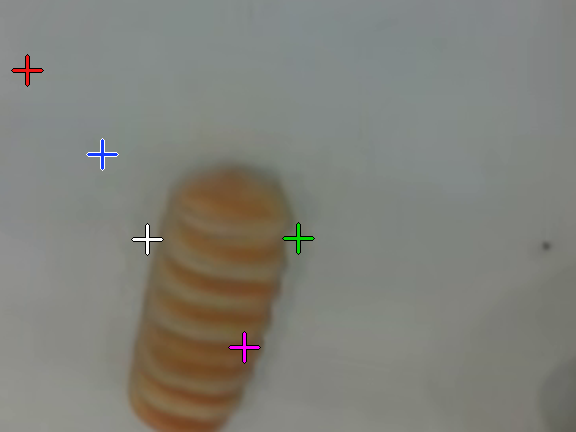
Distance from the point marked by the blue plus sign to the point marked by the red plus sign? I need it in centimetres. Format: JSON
{"estimate_cm": 5.3}
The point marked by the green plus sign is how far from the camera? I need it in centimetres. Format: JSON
{"estimate_cm": 49.9}
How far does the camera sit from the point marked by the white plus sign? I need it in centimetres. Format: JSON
{"estimate_cm": 49.8}
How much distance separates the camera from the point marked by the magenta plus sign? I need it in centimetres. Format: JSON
{"estimate_cm": 48.7}
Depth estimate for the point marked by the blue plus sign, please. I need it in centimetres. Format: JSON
{"estimate_cm": 47.6}
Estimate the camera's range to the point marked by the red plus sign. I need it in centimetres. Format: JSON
{"estimate_cm": 45.6}
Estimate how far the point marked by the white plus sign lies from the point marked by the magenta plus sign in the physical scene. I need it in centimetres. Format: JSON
{"estimate_cm": 7.4}
